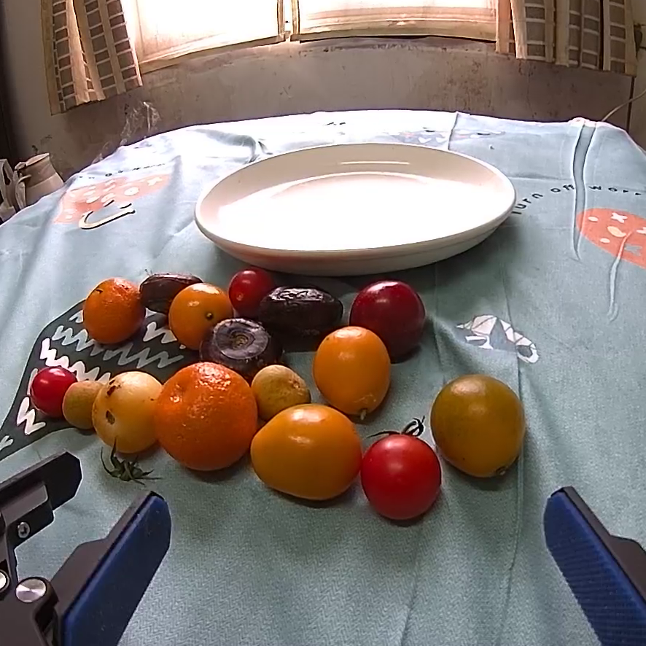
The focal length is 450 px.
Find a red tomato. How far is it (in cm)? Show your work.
Location: (400, 467)
Edges: (400, 434), (400, 520)
Apparent span = 520 - 434 = 86 px
True span ≈ 3.2 cm
Distance from the camera = focal length × true span / apparent span = 450 × 3.2 / 86 = 16.7 cm
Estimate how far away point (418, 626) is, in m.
0.128
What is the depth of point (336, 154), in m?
0.430
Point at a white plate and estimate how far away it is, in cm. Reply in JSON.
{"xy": [348, 207], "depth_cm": 36.5}
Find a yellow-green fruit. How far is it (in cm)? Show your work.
Location: (477, 414)
Edges: (477, 375), (477, 476)
Apparent span = 476 - 375 = 101 px
True span ≈ 3.9 cm
Distance from the camera = focal length × true span / apparent span = 450 × 3.9 / 101 = 17.4 cm
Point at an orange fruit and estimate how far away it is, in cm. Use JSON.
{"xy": [205, 407], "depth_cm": 16.8}
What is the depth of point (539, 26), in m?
0.682
